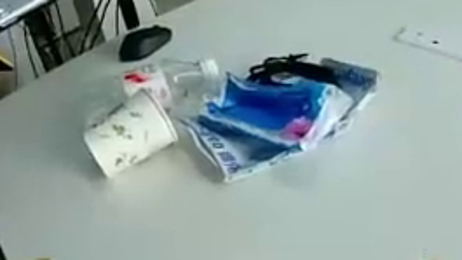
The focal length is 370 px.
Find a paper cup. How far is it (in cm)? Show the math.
Pixel: (136, 130)
Opposite edges: (94, 158), (164, 112)
Apparent size = √((164 - 94)² + (158 - 112)²) = 84 px
Real size ≈ 8.2 cm
Depth = focal length · real size / apparent size = 370 · 8.2 / 84 = 36.1 cm
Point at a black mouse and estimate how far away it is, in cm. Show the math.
Pixel: (142, 42)
Opposite edges: (119, 53), (168, 29)
Apparent size = √((168 - 119)² + (53 - 29)²) = 55 px
Real size ≈ 9.2 cm
Depth = focal length · real size / apparent size = 370 · 9.2 / 55 = 61.9 cm
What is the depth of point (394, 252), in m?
0.241
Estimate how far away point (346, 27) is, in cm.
56.9
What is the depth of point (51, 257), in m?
0.284
